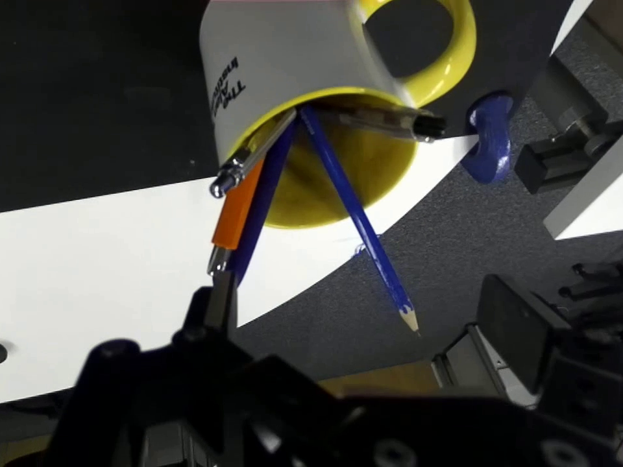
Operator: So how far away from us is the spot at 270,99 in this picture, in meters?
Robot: Depth: 0.154 m.
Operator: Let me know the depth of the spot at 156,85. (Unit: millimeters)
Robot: 238 mm from the camera.
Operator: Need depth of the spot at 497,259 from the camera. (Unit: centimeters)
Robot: I'd estimate 241.6 cm.
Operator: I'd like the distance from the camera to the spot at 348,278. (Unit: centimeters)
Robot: Around 219.3 cm.
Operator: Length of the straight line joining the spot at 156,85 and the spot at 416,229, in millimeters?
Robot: I'd say 1802 mm.
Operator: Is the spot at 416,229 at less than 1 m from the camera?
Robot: No.
